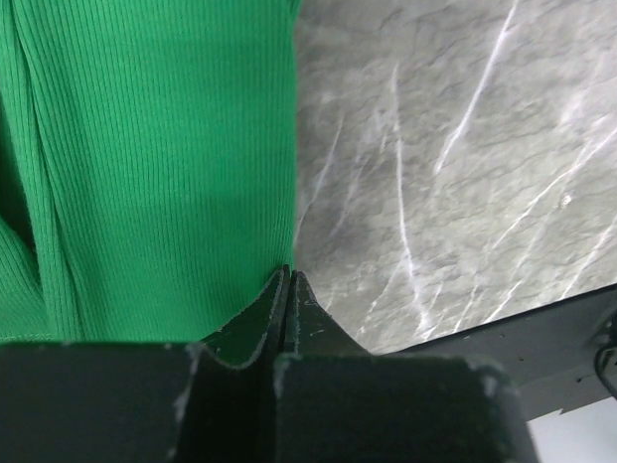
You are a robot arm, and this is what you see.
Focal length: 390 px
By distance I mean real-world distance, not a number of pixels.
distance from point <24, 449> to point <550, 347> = 0.299 m.
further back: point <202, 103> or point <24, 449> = Point <202, 103>.
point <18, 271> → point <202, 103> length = 0.079 m.
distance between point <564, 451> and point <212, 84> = 0.426 m.
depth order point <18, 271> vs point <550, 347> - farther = Point <550, 347>.
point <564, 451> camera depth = 0.349 m.
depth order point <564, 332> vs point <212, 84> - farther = Point <564, 332>.
